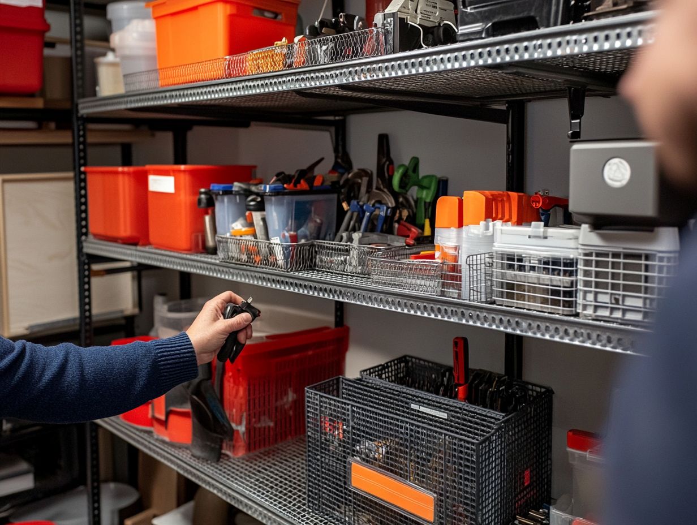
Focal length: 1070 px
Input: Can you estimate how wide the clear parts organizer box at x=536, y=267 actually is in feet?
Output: ~0.6 ft
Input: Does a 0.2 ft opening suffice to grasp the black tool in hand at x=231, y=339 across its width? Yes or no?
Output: yes
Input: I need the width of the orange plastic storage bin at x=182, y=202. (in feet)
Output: ~0.8 ft
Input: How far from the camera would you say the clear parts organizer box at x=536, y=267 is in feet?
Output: ~6.3 ft
